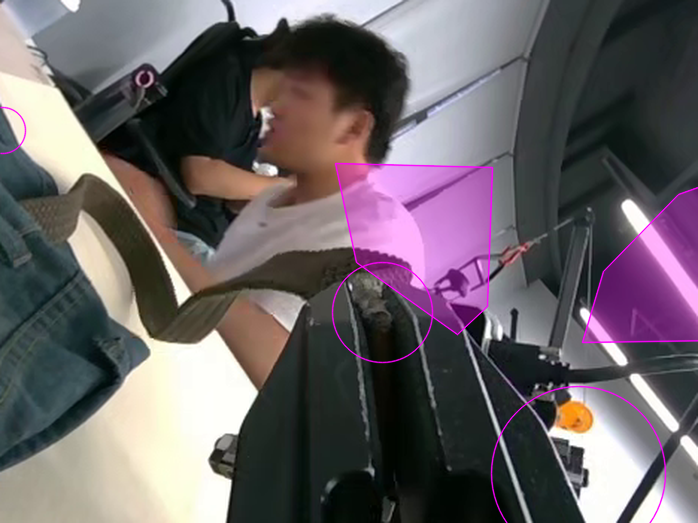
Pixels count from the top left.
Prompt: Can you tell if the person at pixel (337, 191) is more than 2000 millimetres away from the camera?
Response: no

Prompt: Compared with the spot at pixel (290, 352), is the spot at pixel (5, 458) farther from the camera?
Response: yes

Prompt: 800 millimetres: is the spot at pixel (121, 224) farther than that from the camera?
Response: no

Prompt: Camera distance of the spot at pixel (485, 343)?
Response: It's 236 millimetres away.

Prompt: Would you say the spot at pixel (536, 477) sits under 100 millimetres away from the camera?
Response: yes

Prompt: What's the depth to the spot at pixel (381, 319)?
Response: I'd estimate 85 millimetres.

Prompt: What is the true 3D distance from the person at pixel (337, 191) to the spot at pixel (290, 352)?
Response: Straight line: 856 millimetres.

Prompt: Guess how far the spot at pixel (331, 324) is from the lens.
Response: Looks like 78 millimetres.

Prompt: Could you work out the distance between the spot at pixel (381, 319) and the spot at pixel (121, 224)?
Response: Around 465 millimetres.

